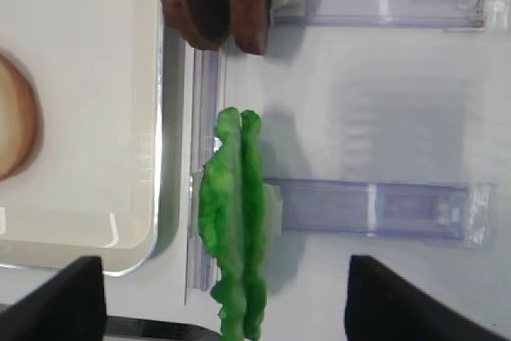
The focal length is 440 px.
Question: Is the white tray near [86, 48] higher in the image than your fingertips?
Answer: yes

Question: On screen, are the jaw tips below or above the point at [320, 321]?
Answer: above

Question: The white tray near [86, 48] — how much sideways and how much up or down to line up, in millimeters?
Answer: 88 mm to the left, 51 mm up

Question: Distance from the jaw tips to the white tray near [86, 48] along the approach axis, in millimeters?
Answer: 194 mm

